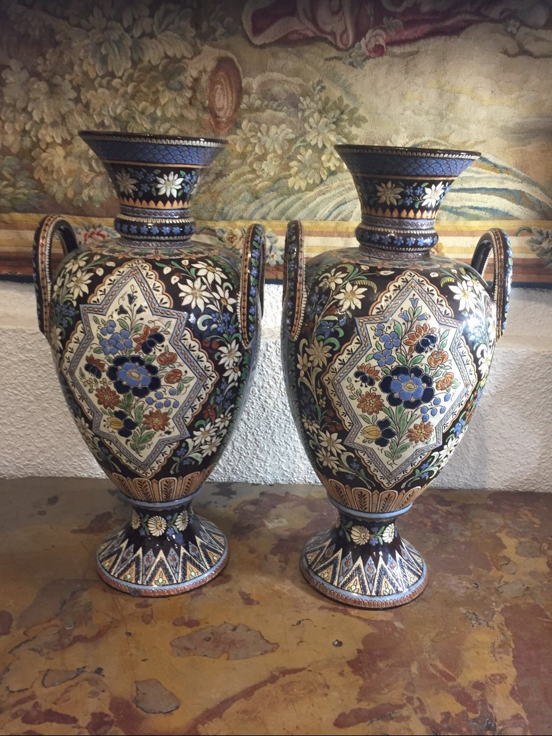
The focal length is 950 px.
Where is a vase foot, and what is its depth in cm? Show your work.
Pixel: (162, 551)
Edge pixels: (96, 563), (226, 541)
Apparent size = sqrt((226 - 96)**2 + (563 - 541)**2) = 132 px
Physical size ~ 13.7 cm
Distance from the camera = focal length * physical size / apparent size = 950 * 13.7 / 132 = 98.6 cm
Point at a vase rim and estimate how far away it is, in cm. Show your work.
Pixel: (152, 137)
Edge pixels: (78, 133), (227, 142)
Apparent size = sqrt((227 - 78)**2 + (142 - 133)**2) = 149 px
Physical size ~ 13.5 cm
Distance from the camera = focal length * physical size / apparent size = 950 * 13.5 / 149 = 86.1 cm
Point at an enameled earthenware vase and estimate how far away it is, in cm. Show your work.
Pixel: (152, 352)
Edge pixels: (145, 135), (163, 592)
Apparent size = sqrt((163 - 145)**2 + (592 - 135)**2) = 457 px
Physical size ~ 43.3 cm
Distance from the camera = focal length * physical size / apparent size = 950 * 43.3 / 457 = 90.0 cm
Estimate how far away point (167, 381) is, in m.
0.884
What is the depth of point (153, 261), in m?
0.877
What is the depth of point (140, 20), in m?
1.036
